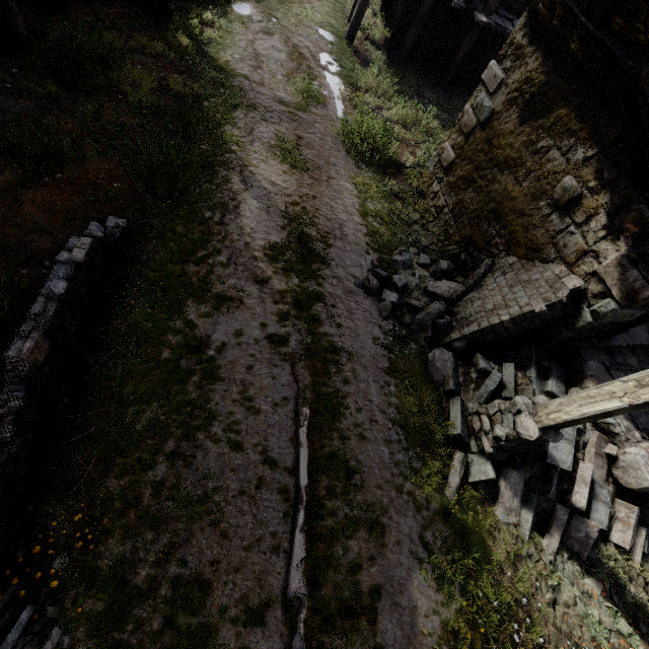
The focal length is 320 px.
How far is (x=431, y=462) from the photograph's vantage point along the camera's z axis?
4621 mm

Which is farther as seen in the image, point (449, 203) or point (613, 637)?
point (449, 203)

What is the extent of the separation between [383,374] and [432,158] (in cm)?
679

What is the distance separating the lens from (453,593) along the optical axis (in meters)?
3.84

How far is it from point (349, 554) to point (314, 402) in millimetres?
1835

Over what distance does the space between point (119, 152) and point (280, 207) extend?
3.35m

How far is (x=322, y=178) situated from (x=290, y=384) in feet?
17.9

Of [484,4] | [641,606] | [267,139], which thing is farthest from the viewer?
[484,4]

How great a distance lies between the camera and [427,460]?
179 inches

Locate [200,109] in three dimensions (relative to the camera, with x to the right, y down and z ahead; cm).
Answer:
(-309, -536, 808)

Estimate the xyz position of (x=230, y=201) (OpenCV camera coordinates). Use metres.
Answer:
(-1.84, -2.42, 6.38)

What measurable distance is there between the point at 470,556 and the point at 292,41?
1592 cm

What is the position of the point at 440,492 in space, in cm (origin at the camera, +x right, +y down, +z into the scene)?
(161, 233, 450)

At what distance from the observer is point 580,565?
181 inches

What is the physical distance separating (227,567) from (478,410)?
3910 millimetres

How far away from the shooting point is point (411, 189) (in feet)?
30.0

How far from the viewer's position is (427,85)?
48.5ft

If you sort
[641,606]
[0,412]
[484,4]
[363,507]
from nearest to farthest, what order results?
[0,412], [363,507], [641,606], [484,4]

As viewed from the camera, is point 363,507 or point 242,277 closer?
point 363,507

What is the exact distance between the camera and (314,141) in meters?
8.72

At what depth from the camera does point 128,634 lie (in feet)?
9.52

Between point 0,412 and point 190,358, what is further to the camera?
point 190,358

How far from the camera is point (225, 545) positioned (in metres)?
3.44
